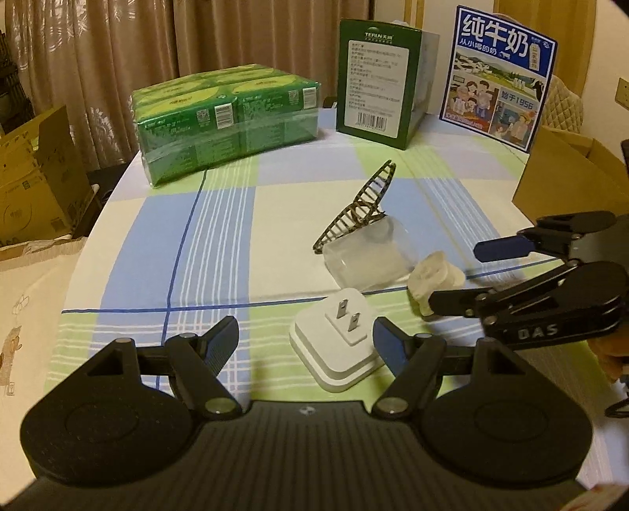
For the white charger, the width is 5.8 centimetres.
